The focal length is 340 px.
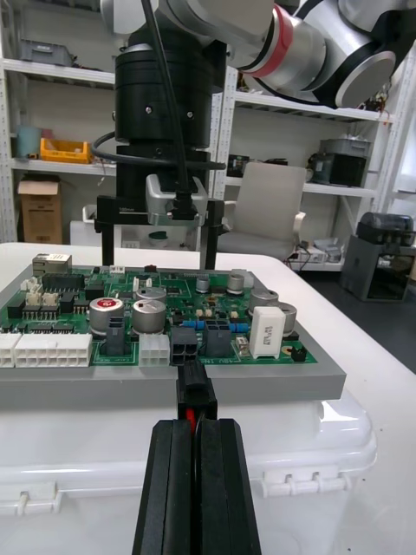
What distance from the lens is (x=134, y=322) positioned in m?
0.182

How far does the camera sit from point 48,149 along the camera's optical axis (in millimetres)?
2353

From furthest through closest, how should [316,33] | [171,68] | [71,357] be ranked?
[316,33], [171,68], [71,357]

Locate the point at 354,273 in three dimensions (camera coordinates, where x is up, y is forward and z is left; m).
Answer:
(0.022, 2.766, -1.222)

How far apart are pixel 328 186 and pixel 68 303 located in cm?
286.7

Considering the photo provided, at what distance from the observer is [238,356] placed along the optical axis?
0.566ft

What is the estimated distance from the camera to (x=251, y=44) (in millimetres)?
301

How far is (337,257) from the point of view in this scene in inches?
118.00

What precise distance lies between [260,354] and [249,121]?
9.525 feet

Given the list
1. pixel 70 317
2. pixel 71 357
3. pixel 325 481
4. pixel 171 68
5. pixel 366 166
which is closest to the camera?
pixel 71 357

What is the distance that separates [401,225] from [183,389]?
9.494 ft

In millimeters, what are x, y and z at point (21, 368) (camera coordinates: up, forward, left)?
(-40, 146, 79)

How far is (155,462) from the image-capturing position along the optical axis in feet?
0.288

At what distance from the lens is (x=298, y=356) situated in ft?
0.561

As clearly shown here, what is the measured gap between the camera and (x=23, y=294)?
21.9cm

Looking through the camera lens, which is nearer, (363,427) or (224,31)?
(363,427)

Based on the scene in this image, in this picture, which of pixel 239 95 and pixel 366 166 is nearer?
pixel 239 95

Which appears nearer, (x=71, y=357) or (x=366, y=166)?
(x=71, y=357)

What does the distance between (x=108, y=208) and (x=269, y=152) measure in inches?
111.01

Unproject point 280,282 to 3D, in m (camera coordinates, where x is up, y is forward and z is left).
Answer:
(-0.014, 0.791, -0.175)

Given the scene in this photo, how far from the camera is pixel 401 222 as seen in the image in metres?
2.579

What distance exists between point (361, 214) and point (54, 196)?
2480 mm

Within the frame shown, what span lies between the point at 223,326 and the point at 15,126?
2.780 meters
